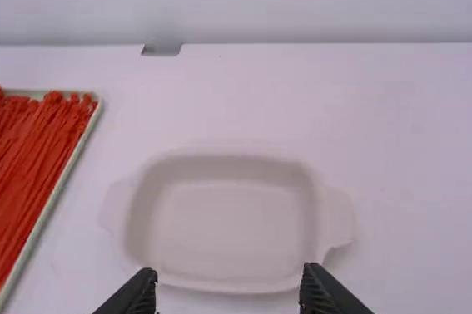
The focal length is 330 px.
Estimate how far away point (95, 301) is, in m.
0.308
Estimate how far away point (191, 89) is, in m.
0.469
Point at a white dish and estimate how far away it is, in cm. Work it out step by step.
Location: (228, 219)
Opposite edges: (125, 220), (353, 229)
Apparent size = √((353 − 125)² + (229 − 220)²) = 228 px
True size ≈ 21.8 cm
Depth = focal length × true size ÷ apparent size = 330 × 21.8 ÷ 228 = 31.6 cm
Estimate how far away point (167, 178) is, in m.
0.363
